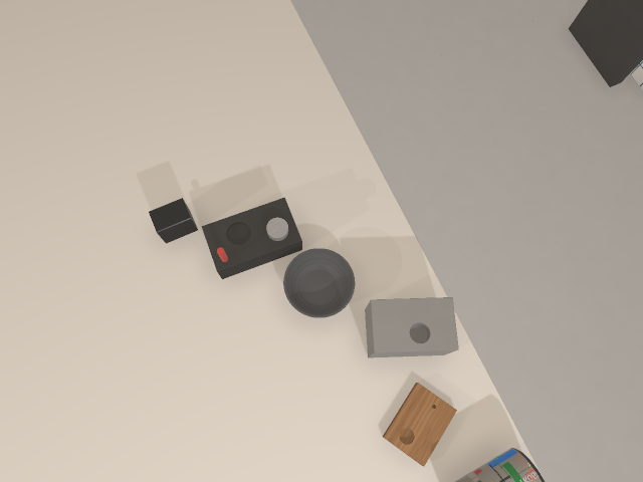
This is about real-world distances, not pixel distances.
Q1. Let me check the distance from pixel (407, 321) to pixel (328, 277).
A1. 0.148 m

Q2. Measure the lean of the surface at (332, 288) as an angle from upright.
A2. 88°

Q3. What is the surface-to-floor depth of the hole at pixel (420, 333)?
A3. 0.016 m

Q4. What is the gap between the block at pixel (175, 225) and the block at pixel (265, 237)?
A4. 0.018 m

